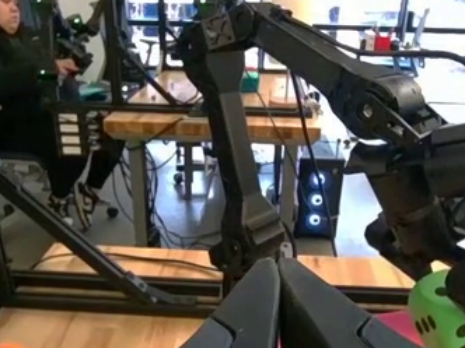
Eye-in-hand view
Determine the axial distance between the fingertips and the green die.
a) 22.8 in b) 10.7 in
-> b)
how far should the hand go to the side and up or down to be in front of the green die
a) right by 8.0 in and up by 8.7 in b) left by 8.0 in and down by 8.7 in c) left by 8.0 in and up by 8.7 in d) right by 8.0 in and down by 8.7 in
-> d)
